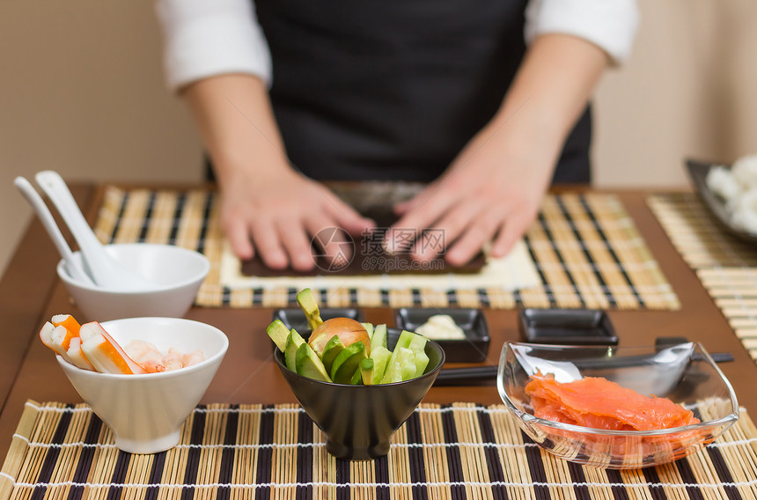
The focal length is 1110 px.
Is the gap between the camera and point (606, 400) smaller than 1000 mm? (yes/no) Yes.
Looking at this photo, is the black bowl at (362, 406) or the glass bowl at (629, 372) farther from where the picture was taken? glass bowl
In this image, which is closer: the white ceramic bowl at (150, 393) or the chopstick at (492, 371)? white ceramic bowl
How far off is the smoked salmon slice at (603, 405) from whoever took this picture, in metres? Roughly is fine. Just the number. 0.70
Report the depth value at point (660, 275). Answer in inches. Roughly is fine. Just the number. 39
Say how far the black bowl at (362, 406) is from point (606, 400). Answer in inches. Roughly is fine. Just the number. 6
